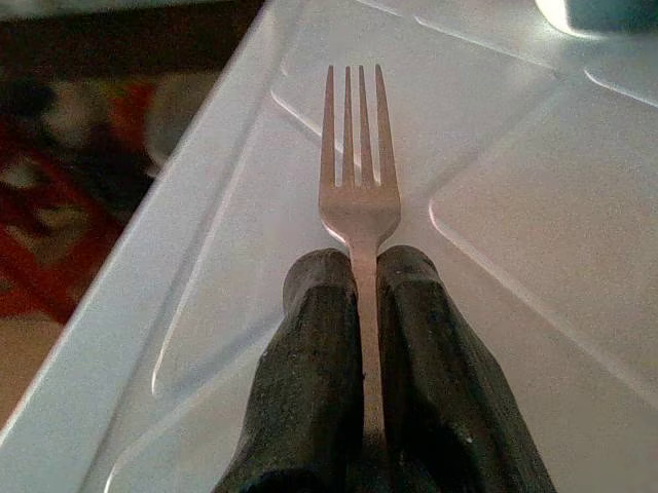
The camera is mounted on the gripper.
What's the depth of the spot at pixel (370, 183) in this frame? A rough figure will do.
Maybe 12 cm.

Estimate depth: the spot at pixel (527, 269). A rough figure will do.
It's roughly 10 cm from the lens.

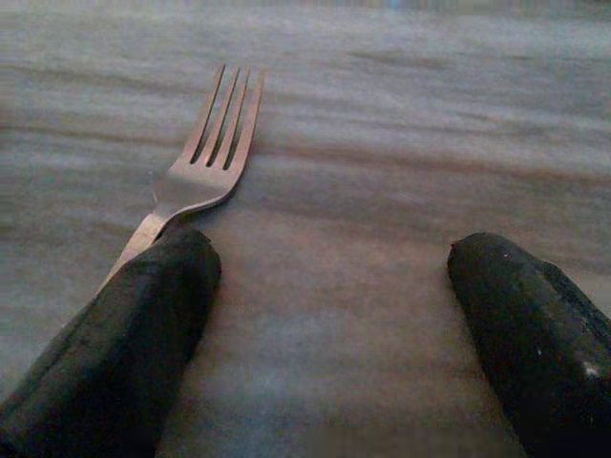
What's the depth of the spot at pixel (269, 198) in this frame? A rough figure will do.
Maybe 11 cm.

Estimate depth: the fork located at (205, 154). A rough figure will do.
It's roughly 12 cm from the lens.

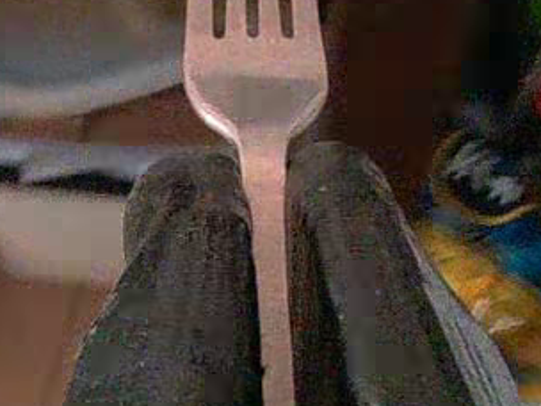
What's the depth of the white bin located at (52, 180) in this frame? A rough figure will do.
Maybe 74 cm.

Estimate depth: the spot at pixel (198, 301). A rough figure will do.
It's roughly 7 cm from the lens.

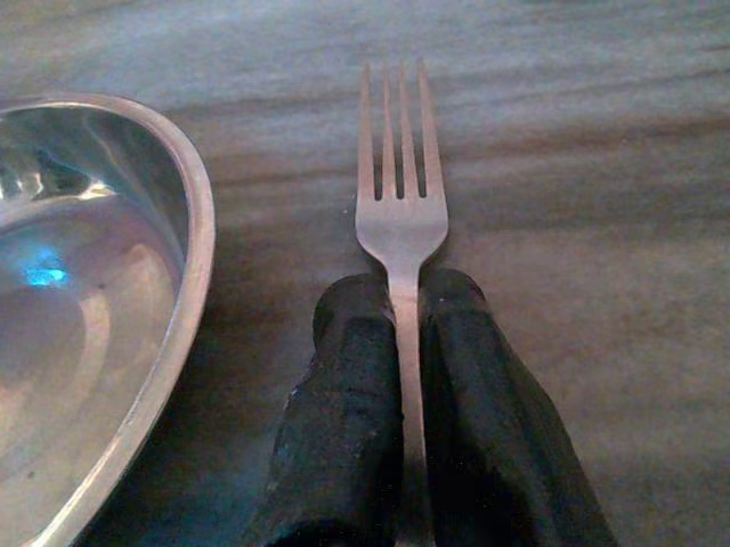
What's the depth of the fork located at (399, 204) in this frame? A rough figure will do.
Maybe 12 cm.

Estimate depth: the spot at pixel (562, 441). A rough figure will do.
It's roughly 6 cm from the lens.

